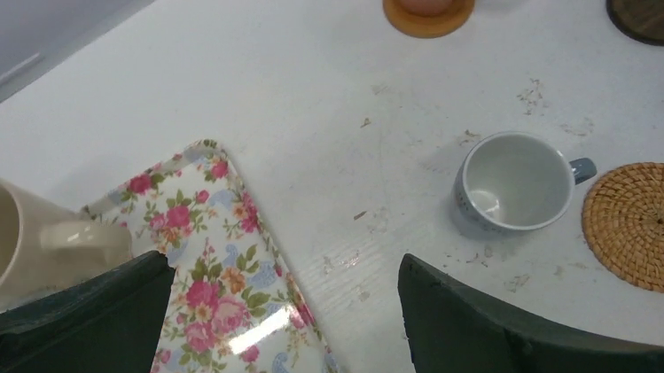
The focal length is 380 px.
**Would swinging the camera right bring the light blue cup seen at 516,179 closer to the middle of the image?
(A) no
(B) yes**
B

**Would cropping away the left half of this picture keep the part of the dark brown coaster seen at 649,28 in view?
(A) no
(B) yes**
B

